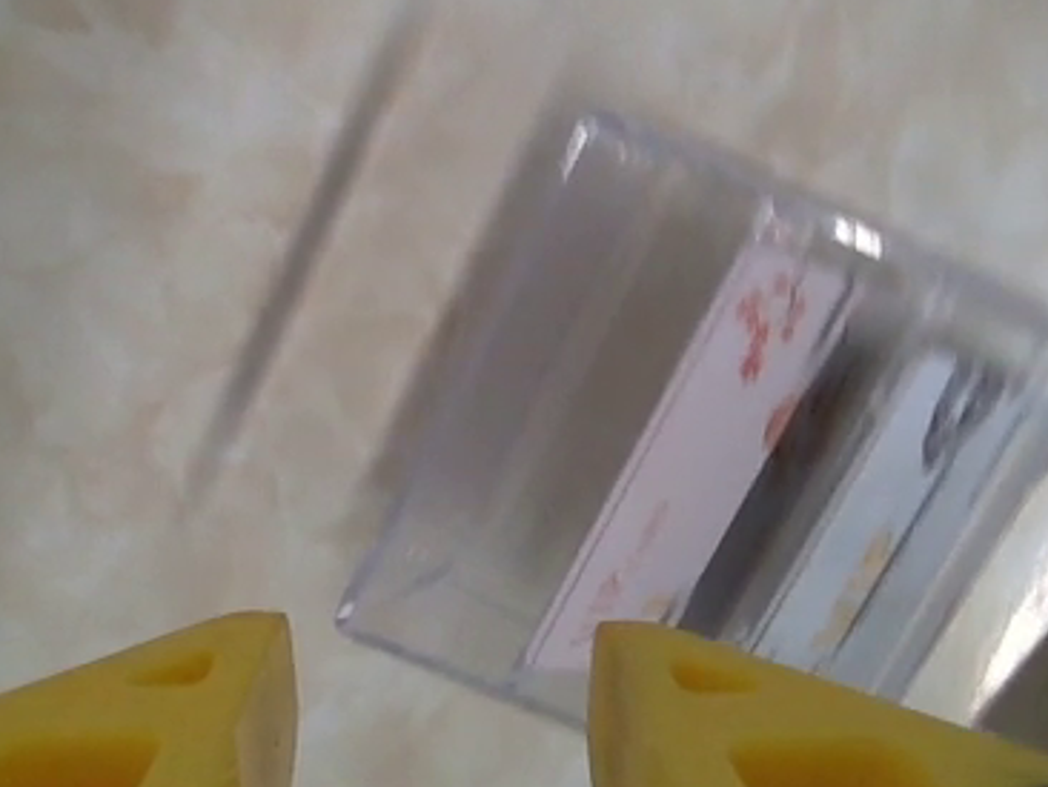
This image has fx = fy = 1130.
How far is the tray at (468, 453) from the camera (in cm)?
24.6
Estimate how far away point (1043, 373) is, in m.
0.23
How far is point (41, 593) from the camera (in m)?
0.28
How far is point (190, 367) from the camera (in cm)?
26.5
